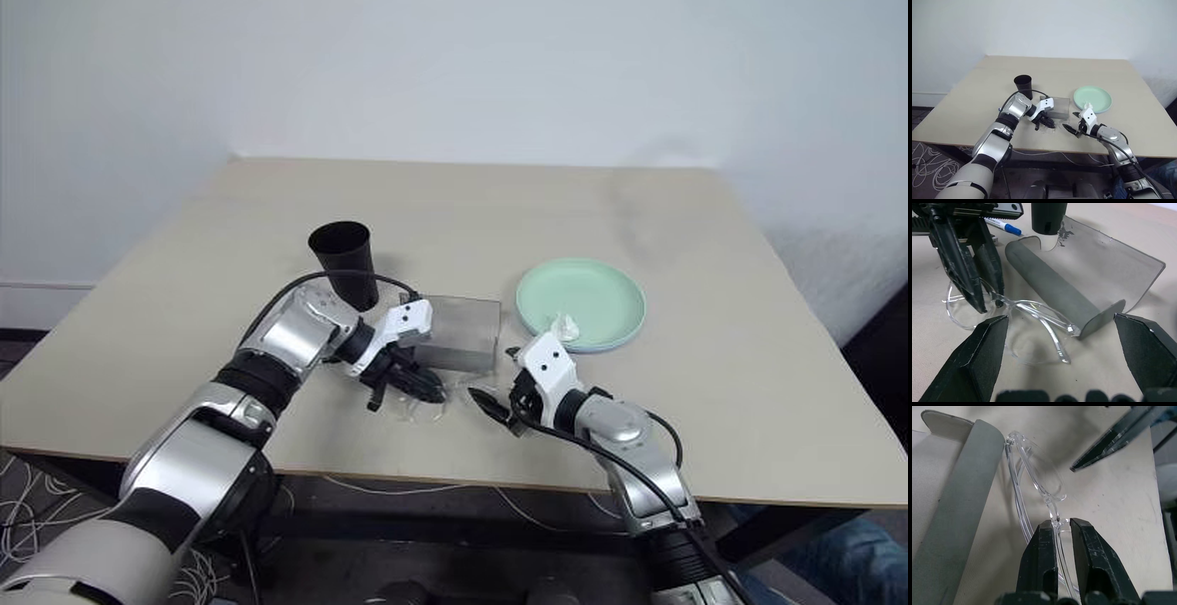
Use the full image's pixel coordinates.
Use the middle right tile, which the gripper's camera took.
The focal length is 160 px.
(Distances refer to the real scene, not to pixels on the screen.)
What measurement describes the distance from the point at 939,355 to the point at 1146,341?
13.7cm

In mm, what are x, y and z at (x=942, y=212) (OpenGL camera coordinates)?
(-71, 64, -115)

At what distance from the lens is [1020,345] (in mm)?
134

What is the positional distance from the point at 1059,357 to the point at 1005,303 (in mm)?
64

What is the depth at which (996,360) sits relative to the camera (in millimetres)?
81

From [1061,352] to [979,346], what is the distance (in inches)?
3.18

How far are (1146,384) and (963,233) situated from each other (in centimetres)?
17.4

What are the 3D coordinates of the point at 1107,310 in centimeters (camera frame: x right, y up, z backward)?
(5.3, -0.7, -13.2)

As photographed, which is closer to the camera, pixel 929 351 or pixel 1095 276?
pixel 929 351

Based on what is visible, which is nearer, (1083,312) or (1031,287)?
(1083,312)

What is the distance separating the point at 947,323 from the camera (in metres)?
0.143

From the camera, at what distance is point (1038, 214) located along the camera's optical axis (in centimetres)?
26.7

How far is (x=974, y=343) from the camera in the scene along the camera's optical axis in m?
0.067

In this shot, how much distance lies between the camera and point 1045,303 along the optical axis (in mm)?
165

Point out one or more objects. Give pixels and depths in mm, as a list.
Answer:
- marker (1003, 226): 286 mm

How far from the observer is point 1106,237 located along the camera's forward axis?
18.5 centimetres

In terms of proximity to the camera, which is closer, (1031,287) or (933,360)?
(933,360)

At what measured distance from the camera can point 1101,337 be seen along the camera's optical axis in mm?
144
